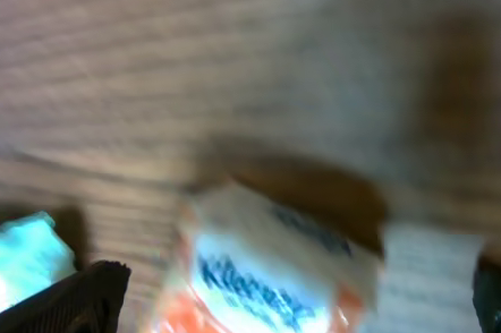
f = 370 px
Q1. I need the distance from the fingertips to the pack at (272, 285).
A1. 0.5 inches

